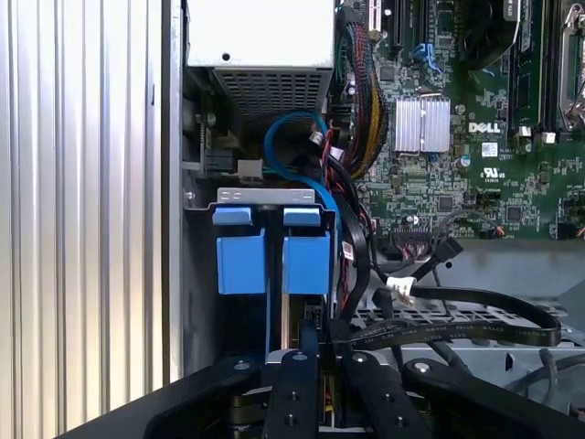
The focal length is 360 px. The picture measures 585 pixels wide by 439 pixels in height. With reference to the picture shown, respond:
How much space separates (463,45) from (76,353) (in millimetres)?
416

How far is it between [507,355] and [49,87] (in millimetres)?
412

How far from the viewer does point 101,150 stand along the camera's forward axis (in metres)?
0.316

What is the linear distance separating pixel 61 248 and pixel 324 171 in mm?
256

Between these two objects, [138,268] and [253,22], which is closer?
[253,22]

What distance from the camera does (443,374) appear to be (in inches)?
3.85

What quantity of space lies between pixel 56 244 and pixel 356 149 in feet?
0.899

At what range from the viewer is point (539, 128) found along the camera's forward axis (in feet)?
0.939

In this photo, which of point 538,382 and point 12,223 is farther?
point 12,223

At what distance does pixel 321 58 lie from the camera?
0.494 feet

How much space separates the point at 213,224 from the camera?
0.163m

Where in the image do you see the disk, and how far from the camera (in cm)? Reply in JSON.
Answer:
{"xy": [303, 315], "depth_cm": 17.1}

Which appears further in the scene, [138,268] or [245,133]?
[138,268]

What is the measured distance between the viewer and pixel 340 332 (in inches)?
5.76

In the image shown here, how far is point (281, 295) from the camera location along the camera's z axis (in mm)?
172

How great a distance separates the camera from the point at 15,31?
31.2 cm

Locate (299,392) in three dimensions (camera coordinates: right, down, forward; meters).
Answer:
(0.002, 0.042, 0.090)

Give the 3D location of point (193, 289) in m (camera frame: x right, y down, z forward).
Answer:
(-0.050, 0.033, 0.182)
